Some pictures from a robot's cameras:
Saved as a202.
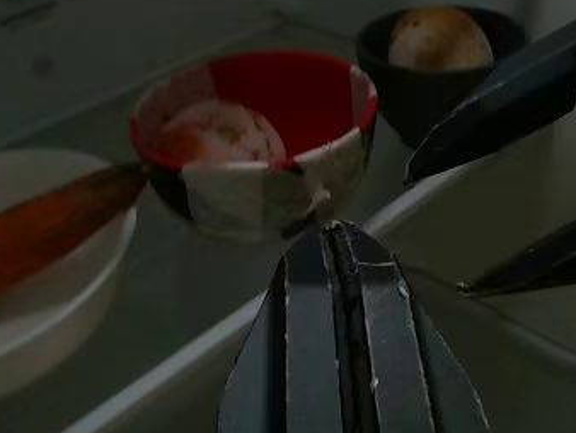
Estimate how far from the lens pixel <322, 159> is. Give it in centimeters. Approx. 30.5 centimetres.
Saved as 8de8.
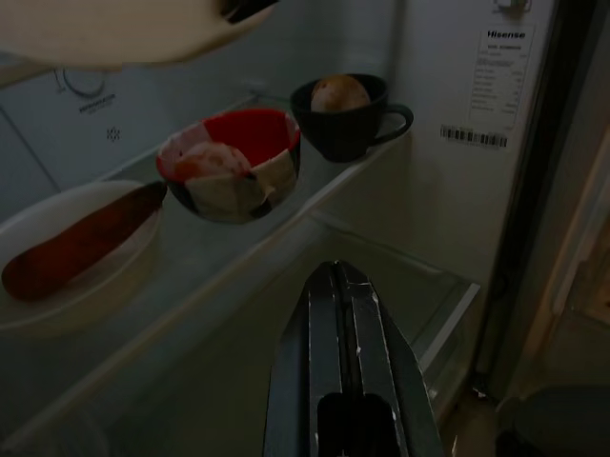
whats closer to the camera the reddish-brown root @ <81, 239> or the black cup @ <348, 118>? The reddish-brown root.
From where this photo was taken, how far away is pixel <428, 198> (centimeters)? Approx. 45.9 centimetres.
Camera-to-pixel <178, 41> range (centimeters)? Approx. 13.4 centimetres.
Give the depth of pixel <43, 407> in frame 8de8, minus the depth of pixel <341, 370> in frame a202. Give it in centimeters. 16.6 centimetres.
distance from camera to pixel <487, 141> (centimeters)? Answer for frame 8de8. Approx. 37.9 centimetres.
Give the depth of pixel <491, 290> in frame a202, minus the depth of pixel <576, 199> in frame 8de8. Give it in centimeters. -17.0 centimetres.
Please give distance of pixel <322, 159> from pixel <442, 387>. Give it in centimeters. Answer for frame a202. Approx. 23.3 centimetres.
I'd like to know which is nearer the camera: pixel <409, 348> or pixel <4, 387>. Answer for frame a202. Pixel <409, 348>.
